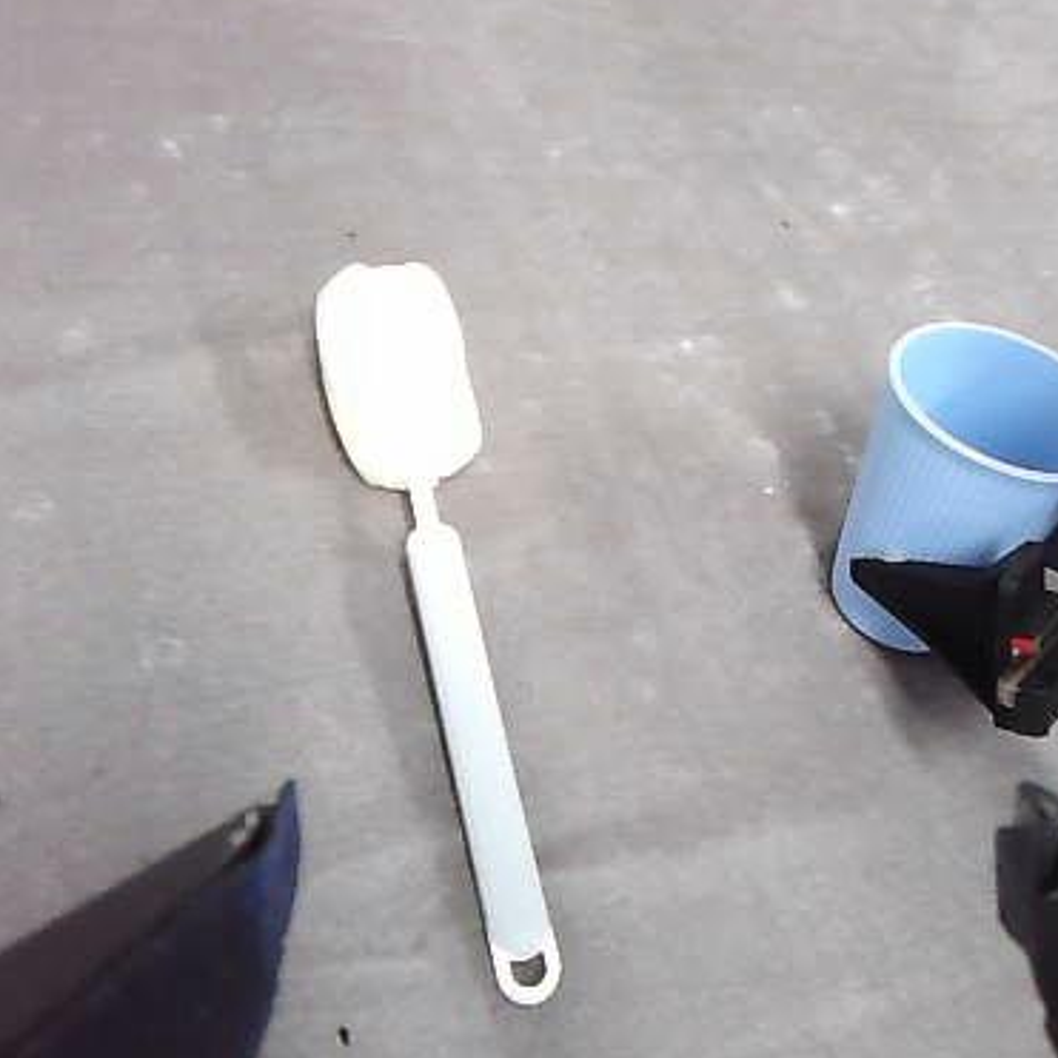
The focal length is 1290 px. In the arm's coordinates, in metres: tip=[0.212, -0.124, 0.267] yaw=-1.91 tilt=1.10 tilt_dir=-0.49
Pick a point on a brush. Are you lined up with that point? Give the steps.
Brush: pixel (452, 682)
Going straight down, the gripper lands: below the image
Gap right in the image ~ -0.004 m
Gap up in the image ~ 0.182 m
Image right, in the arm's axes = (cos(yaw), sin(yaw)) = (cos(-1.91), sin(-1.91)) = (-0.333, -0.943)
Image up, in the arm's axes = (-sin(yaw), cos(yaw)) = (0.943, -0.333)
Move = gap right * image right + gap up * image up = -0.004 * (-0.333, -0.943) + 0.182 * (0.943, -0.333) = (0.173, -0.057) m
Goal = tip + move = (0.212, -0.124) + (0.173, -0.057) = (0.385, -0.181) m
Distance to move = sqrt(0.173**2 + (-0.057)**2) = 0.182 m
Lined up (within 0.02 m)? 0.182 >= 0.02, so no
